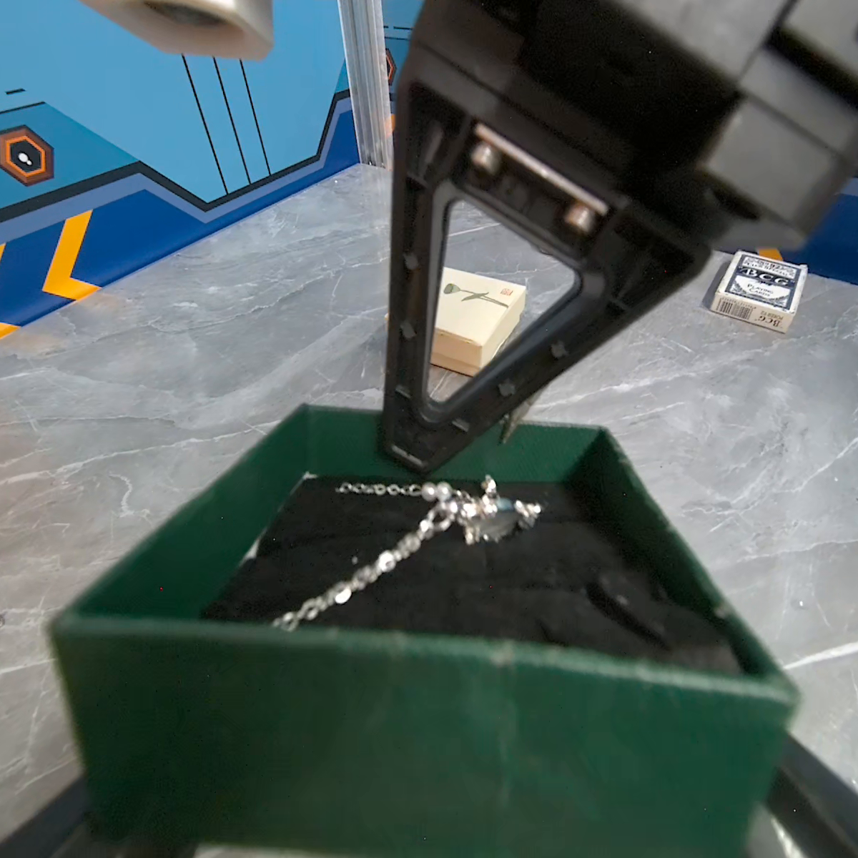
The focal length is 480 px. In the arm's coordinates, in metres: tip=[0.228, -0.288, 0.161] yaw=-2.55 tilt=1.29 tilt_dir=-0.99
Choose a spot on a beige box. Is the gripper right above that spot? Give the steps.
Beige box: at (480, 308)
Spot straight below the gripper: (457, 839)
Offset right in the image ≈ 0.020 m
Offset up in the image ≈ 0.309 m
Image right, in the arm's axes = (cos(yaw), sin(yaw)) = (cos(-2.55), sin(-2.55)) = (-0.830, -0.558)
Image up, in the arm's axes = (-sin(yaw), cos(yaw)) = (0.558, -0.830)
Move = offset right × image right + offset up × image up = 0.020 × (-0.830, -0.558) + 0.309 × (0.558, -0.830) = (0.156, -0.268) m
New position = tip + move = (0.228, -0.288) + (0.156, -0.268) = (0.384, -0.556) m
Distance to move = √(0.156² + (-0.268)²) = 0.310 m
Lined up (within 0.02 m)? 0.310 ≥ 0.02, so no
